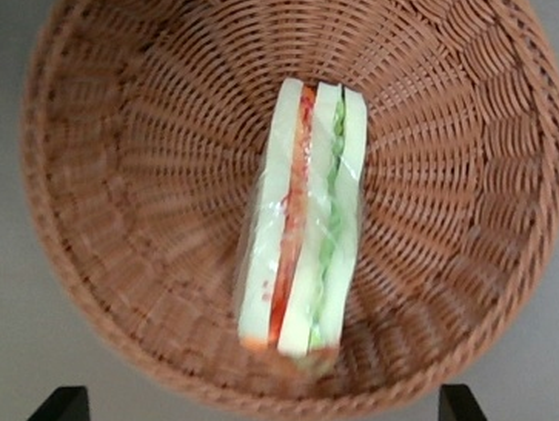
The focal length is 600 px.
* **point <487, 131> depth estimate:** 12.9 in.
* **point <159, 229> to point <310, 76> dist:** 5.2 in.
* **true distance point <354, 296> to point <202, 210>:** 4.2 in.
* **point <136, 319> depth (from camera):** 14.3 in.
